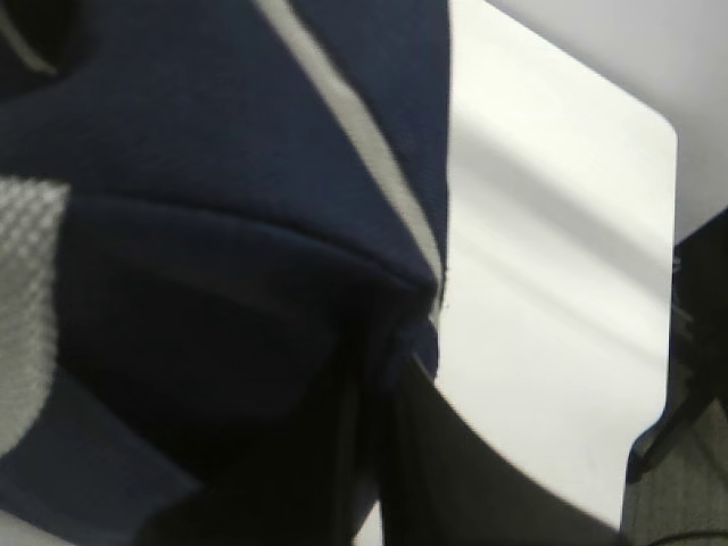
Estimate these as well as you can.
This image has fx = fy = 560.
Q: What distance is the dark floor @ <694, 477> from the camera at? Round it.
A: approximately 132 cm
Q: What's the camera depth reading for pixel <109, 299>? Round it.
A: approximately 11 cm
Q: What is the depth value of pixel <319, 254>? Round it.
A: approximately 10 cm
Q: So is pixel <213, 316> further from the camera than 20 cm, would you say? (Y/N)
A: N
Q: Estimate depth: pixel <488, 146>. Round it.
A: approximately 46 cm
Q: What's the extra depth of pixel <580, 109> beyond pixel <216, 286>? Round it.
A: approximately 45 cm
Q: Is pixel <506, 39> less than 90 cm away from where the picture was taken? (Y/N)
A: Y
